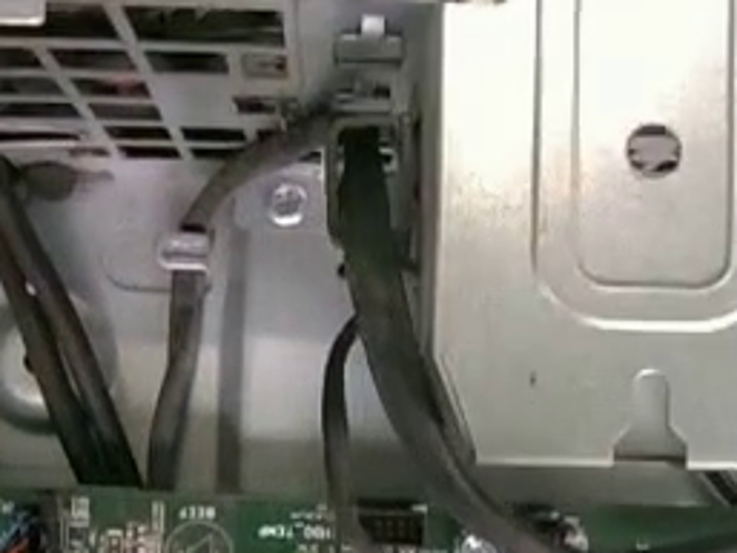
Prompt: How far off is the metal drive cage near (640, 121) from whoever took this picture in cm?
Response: 13.2cm

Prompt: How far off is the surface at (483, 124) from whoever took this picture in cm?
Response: 13.1cm

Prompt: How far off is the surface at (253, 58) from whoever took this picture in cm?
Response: 15.8cm

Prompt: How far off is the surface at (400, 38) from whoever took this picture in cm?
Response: 14.5cm

